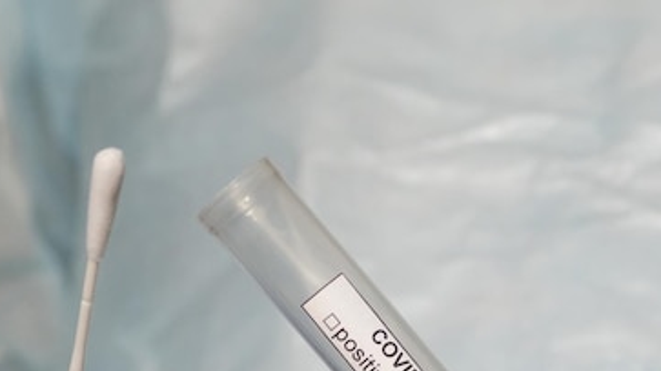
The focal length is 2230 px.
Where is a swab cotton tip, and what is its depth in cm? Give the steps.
Pixel: (102, 199)
Edge pixels: (93, 260), (111, 150)
Span in the image = sqrt((111 - 93)^2 + (260 - 150)^2) = 111 px
Physical span ≈ 1.6 cm
Depth = focal length * physical span / span in the image = 2230 * 1.6 / 111 = 32.1 cm
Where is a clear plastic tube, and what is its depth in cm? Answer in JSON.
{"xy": [365, 342], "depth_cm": 33.9}
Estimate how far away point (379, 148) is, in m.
0.425
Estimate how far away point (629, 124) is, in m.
0.414
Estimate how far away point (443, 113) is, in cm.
42.3
